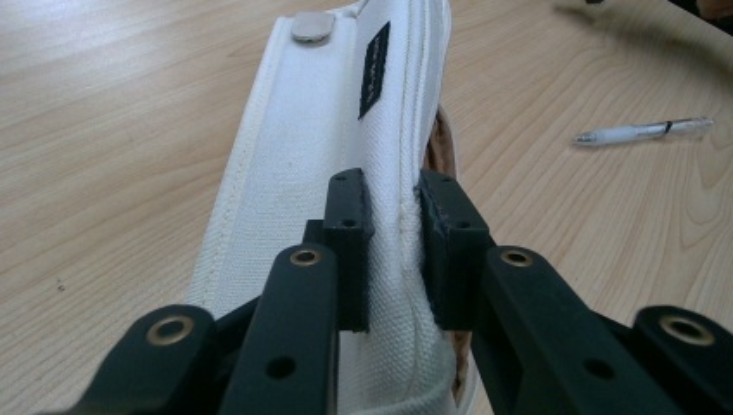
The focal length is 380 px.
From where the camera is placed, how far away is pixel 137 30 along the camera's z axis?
0.782ft

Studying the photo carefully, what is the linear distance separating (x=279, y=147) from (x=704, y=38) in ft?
1.583

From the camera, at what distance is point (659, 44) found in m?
0.373

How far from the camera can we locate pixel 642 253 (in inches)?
8.68

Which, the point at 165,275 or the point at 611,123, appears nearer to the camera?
the point at 165,275

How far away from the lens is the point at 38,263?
0.154 meters

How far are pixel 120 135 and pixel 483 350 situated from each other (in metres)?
0.203

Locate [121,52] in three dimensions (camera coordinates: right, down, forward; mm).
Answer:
(-147, -94, 225)

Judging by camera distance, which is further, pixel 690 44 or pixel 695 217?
pixel 690 44

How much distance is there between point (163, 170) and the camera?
7.39 inches

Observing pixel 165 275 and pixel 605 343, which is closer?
pixel 605 343

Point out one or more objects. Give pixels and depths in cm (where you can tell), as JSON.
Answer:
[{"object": "white fabric", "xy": [344, 113]}, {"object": "pen", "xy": [645, 132], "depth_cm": 27.2}]

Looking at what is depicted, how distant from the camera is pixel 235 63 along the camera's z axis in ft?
0.786

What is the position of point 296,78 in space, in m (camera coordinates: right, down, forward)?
(-0.041, -0.077, 0.225)

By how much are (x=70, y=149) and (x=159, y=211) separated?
5.9 centimetres

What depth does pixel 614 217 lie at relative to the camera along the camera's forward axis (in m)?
0.232

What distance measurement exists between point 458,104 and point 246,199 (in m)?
0.161

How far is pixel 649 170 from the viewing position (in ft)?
0.865
